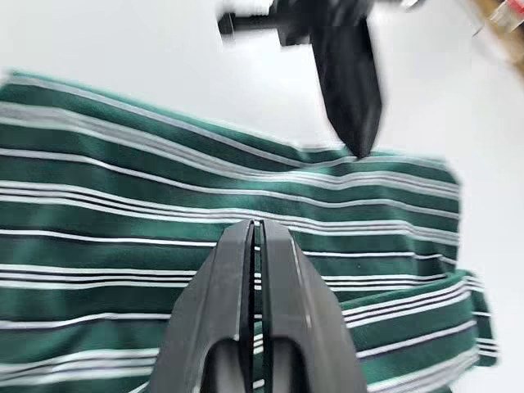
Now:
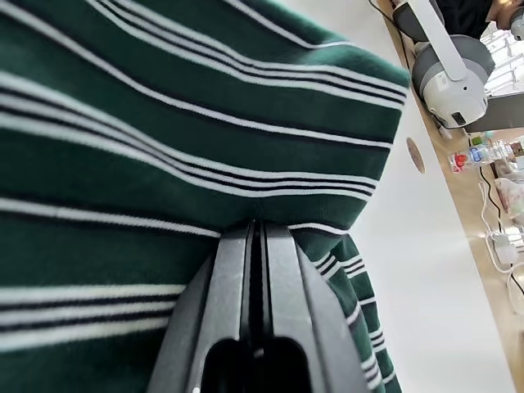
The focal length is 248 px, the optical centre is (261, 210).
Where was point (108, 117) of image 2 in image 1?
[328, 205]
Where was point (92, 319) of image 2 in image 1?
moved
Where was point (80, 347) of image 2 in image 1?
on the gripper
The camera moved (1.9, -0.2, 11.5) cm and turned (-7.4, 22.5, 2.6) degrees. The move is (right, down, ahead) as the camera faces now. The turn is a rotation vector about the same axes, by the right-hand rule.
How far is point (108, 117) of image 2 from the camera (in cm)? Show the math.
Same point in image 1: (328, 205)
Lens distortion: small
Without the rotation = (328, 205) rotated by (7.4, -22.5, -2.6) degrees = (228, 172)
Parallax in x = 228 − 108 = 120 px
Pixels from centre = 228 − 261 = -33 px
Depth = (focal length × move right − pixels from centre × move ahead) / parallax = (248 × 1.9 − (-33) × 11.5) / 120 = (471.2 − (-379.5)) / 120 = 850.7 / 120 = 7.1 cm
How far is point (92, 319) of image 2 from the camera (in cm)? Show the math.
Same point in image 1: it moved, so can't triangulate
Estimated depth ≈ 6.4 cm
